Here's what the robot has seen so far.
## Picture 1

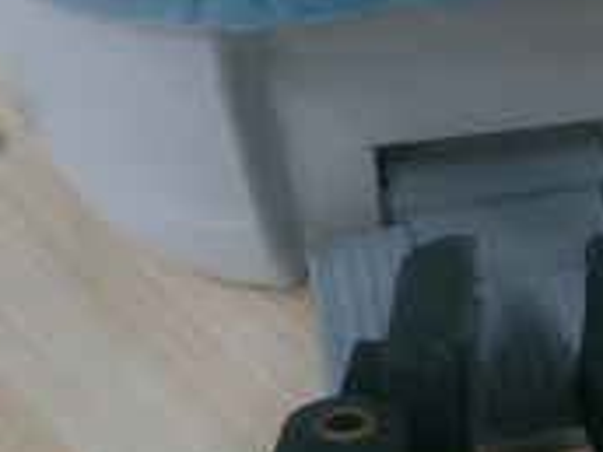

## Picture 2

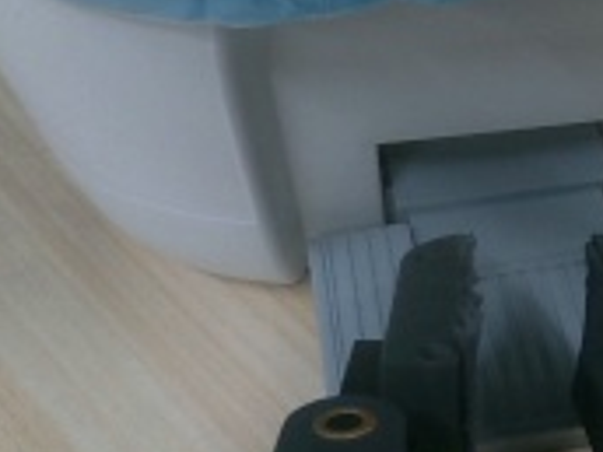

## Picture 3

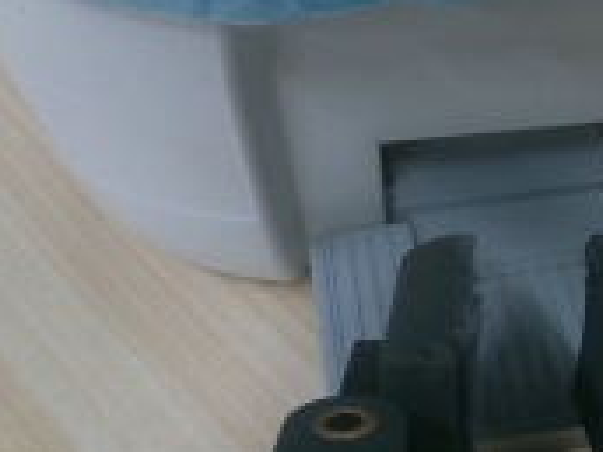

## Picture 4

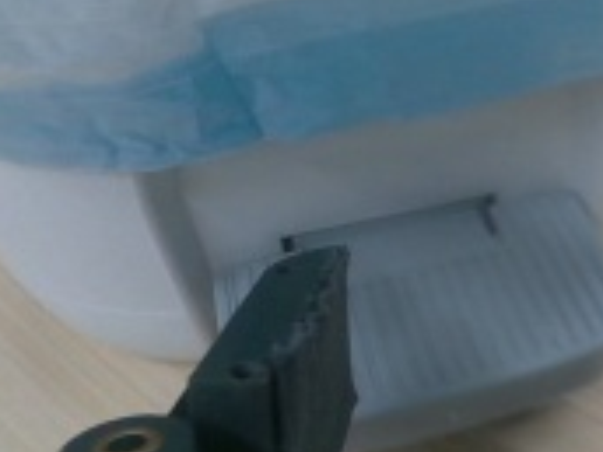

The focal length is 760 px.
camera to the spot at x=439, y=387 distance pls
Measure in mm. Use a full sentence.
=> The distance between the camera and the spot at x=439, y=387 comes out to 117 mm.
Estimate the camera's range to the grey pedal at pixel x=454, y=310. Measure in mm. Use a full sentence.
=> Relative to the camera, the grey pedal at pixel x=454, y=310 sits at a depth of 128 mm.
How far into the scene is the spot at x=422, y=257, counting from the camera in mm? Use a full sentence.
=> The image puts the spot at x=422, y=257 at a depth of 136 mm.
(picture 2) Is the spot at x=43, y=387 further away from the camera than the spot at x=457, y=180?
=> Yes.
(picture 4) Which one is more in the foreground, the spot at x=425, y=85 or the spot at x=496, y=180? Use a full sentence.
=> Of the spot at x=425, y=85 and the spot at x=496, y=180, the shallower in depth is the spot at x=425, y=85.
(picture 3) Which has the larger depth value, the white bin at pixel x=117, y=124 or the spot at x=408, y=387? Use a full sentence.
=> Of the two, the white bin at pixel x=117, y=124 and the spot at x=408, y=387, the farther is the white bin at pixel x=117, y=124.
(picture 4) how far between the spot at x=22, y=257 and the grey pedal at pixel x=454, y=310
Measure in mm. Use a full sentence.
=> distance from the spot at x=22, y=257 to the grey pedal at pixel x=454, y=310 is roughly 77 mm
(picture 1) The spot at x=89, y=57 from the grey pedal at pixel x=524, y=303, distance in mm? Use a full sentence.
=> Measured point to point, the spot at x=89, y=57 and the grey pedal at pixel x=524, y=303 are 62 mm apart.
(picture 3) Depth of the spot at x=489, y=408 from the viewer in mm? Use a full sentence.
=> The spot at x=489, y=408 has a depth from the camera of 92 mm.
